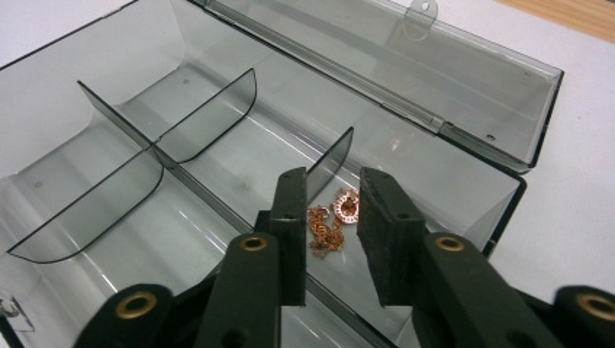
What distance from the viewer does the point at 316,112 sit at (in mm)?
152

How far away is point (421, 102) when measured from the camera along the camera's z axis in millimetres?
170

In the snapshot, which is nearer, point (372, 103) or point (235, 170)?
point (372, 103)

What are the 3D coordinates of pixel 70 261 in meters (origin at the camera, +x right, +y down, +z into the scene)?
(-0.096, 0.036, 0.126)

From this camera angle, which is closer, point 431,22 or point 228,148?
point 228,148

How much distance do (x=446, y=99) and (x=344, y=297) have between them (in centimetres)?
12.0

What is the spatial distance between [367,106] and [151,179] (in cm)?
9.8

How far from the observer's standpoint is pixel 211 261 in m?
0.126

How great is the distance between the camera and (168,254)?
127mm

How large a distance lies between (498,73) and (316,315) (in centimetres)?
16.6

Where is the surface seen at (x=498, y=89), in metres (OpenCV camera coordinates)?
(0.107, -0.047, 0.174)

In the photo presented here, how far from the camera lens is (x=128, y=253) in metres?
0.128

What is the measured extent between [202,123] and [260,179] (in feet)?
0.119

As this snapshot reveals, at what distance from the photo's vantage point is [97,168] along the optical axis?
150 mm

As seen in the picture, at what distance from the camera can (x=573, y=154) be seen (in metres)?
0.154

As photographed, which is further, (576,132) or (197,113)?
(576,132)

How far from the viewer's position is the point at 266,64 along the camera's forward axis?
0.482 ft

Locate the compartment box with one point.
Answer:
(182, 109)
